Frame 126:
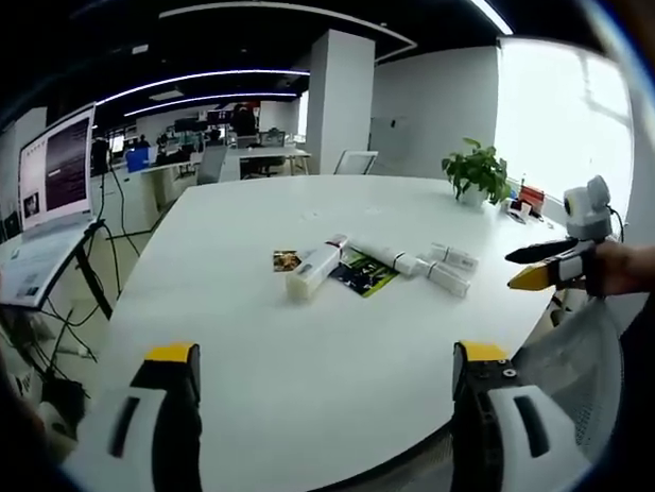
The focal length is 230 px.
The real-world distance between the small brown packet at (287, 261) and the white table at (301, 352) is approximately 8 in.
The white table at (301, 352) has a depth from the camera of 10 in.
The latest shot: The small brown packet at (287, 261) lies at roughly 17 in from the camera.
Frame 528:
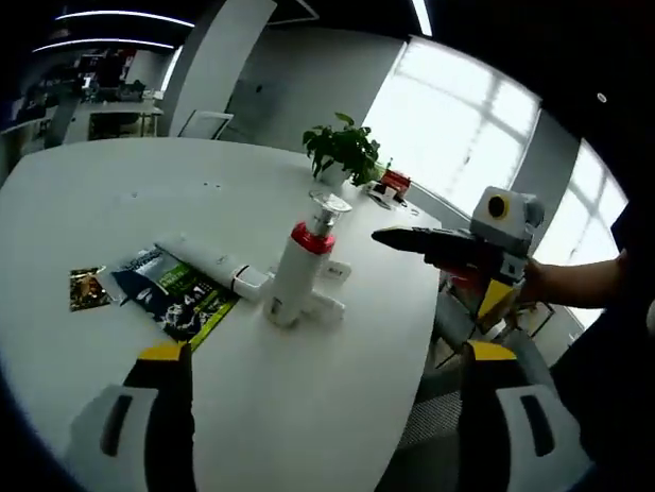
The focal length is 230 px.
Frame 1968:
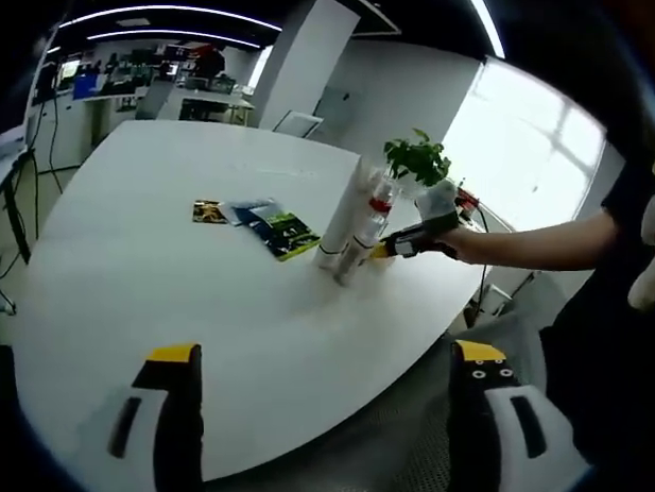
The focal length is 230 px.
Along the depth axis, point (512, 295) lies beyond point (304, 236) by 52 in.
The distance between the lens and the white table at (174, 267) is 10 in.
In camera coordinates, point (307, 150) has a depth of 38 in.
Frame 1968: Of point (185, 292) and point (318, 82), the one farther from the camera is point (318, 82).
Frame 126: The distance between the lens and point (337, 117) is 103 in.
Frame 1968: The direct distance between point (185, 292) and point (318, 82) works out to 128 in.
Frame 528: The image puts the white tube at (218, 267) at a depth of 10 in.
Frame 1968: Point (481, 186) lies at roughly 78 in from the camera.
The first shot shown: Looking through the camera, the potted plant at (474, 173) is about 33 in away.
